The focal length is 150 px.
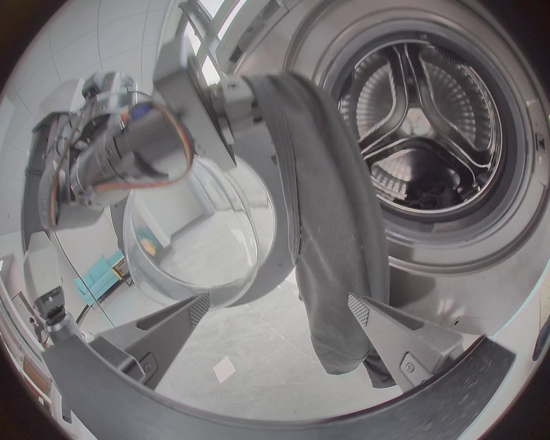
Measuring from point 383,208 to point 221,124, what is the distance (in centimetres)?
31.0

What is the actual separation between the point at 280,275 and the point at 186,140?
0.994ft

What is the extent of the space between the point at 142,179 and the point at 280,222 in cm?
22.4

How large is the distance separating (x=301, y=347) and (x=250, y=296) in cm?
19.0

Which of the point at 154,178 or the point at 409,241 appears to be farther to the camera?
the point at 409,241

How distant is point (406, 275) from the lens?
22.7cm

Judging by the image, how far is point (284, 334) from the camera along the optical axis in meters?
0.347

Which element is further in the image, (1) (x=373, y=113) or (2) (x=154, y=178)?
(1) (x=373, y=113)

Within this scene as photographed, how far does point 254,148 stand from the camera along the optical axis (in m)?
0.229

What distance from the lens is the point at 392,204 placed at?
25.3 cm

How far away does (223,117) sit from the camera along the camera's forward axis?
7.5 centimetres

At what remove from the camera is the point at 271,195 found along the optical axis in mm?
261

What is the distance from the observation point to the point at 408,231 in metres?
0.201

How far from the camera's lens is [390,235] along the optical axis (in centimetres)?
22.6

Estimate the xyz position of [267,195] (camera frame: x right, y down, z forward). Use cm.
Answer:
(-1.3, -4.2, 26.1)

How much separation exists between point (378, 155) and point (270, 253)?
447 mm

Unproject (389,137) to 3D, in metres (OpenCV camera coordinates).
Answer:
(0.332, -0.238, 0.330)

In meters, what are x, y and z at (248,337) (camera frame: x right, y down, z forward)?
(-0.079, 0.352, 0.367)

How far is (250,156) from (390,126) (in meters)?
0.404

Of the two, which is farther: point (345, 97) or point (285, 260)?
point (285, 260)

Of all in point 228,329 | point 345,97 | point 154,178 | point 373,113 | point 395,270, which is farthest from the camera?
point 228,329

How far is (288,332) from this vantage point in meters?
0.349

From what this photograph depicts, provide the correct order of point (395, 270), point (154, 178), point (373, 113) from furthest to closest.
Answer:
point (373, 113), point (395, 270), point (154, 178)
